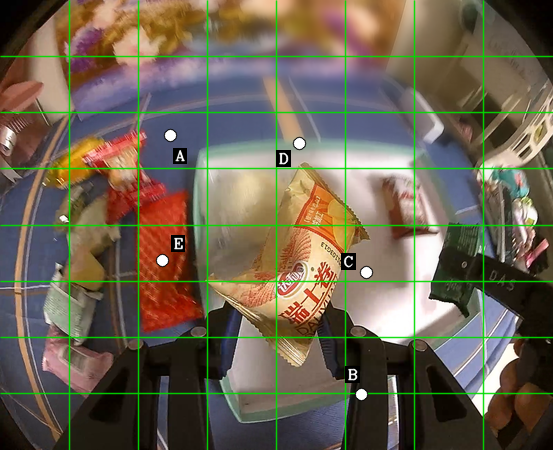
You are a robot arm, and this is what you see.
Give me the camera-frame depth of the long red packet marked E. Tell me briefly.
Depth: 17.2 centimetres.
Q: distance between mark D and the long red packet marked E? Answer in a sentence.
It comes to 18.5 centimetres.
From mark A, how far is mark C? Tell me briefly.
Around 29.0 centimetres, point to point.
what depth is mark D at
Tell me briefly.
21.8 centimetres from the camera.
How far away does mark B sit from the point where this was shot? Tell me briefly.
Roughly 4.5 centimetres from the viewpoint.
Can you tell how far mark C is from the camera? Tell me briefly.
Looks like 21.1 centimetres.
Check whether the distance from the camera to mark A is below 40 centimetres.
yep
